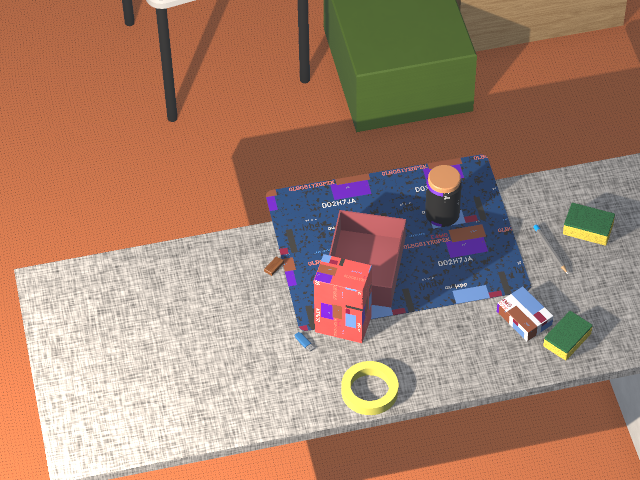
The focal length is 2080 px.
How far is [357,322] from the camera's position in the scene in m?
4.057

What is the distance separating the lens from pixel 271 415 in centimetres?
401.0

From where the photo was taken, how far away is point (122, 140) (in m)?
5.535

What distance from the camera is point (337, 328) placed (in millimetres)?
4093

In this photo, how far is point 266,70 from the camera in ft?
18.646

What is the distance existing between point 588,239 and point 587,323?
230 millimetres

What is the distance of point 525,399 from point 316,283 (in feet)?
3.853

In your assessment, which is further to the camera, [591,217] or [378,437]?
[378,437]

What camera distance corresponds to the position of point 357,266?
4010 mm

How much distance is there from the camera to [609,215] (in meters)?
4.254

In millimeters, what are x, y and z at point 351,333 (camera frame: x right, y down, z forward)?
(62, 184, 4093)

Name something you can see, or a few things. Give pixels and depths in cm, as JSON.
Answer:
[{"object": "box", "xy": [342, 298], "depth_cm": 400.9}]

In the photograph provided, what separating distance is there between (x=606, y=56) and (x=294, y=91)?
2.833 ft

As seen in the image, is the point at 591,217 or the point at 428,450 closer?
the point at 591,217

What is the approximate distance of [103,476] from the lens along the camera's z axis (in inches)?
155.29

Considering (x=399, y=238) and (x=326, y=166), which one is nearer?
(x=399, y=238)

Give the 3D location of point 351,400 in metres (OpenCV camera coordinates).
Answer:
(0.061, 0.309, 4.000)

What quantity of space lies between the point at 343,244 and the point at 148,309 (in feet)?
1.387
